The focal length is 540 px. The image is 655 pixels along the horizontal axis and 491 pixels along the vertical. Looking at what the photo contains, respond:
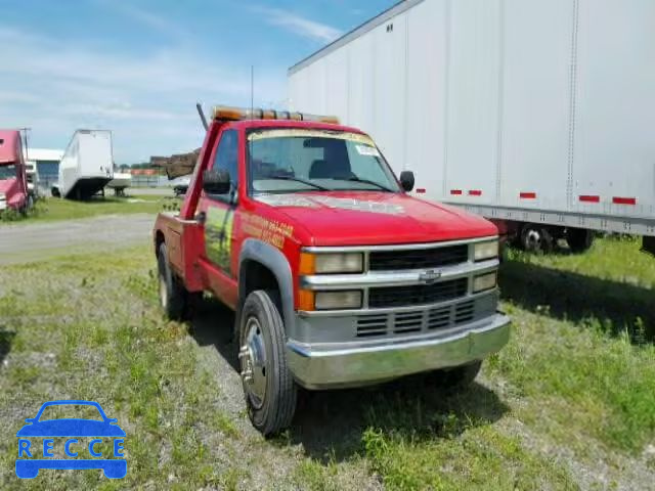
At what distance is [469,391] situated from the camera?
169 inches

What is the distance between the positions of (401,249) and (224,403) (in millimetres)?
1955

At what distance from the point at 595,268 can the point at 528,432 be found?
20.8 ft

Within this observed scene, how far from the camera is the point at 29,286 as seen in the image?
7793mm

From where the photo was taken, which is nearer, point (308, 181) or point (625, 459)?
point (625, 459)

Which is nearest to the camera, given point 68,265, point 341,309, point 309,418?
point 341,309

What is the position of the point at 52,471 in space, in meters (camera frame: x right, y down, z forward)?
(-1.63, 1.34, 3.20)

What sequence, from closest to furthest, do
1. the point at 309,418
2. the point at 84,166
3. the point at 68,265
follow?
the point at 309,418 < the point at 68,265 < the point at 84,166

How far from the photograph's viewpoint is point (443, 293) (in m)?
3.40

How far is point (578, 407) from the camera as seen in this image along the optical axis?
13.3 feet

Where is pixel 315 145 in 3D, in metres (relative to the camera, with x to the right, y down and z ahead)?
(-0.10, -0.87, 4.71)

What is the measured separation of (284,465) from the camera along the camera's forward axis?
3.30m

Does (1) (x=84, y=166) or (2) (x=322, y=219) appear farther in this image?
(1) (x=84, y=166)

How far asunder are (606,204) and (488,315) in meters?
2.24

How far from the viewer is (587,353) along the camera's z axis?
506 centimetres

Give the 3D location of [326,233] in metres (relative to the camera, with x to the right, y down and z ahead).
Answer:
(0.00, -0.07, 3.09)

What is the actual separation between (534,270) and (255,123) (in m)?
6.23

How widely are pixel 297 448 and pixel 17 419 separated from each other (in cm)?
200

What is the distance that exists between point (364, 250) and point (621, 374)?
9.23 ft

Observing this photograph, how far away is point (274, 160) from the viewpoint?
14.6ft

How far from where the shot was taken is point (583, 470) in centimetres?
329

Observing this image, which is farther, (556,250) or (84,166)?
(84,166)

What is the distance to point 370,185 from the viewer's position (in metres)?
4.68
